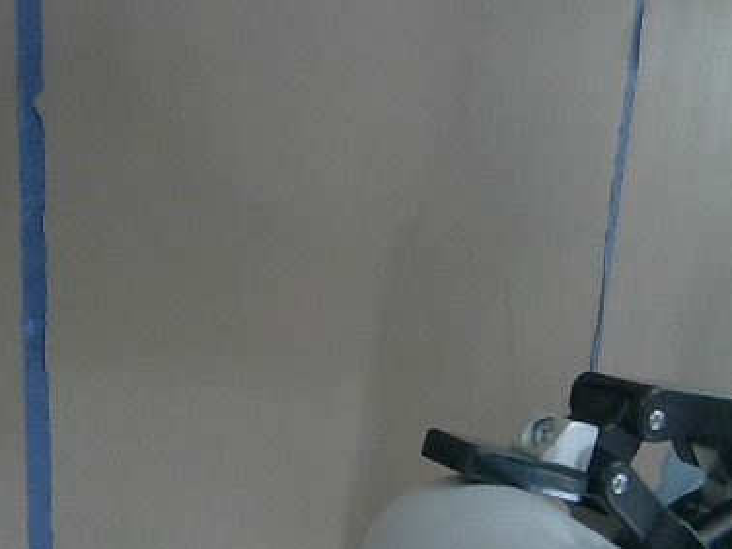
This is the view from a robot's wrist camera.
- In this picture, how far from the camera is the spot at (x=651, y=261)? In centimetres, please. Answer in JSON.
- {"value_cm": 65.8}
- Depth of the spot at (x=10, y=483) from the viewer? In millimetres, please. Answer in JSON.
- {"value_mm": 346}
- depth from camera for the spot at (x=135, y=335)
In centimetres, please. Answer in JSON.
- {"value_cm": 37.4}
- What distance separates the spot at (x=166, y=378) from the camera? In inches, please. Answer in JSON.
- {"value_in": 15.3}
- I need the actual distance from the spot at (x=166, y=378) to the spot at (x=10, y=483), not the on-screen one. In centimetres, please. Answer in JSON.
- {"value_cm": 7.7}
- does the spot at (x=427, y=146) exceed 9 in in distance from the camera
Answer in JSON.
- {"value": true}
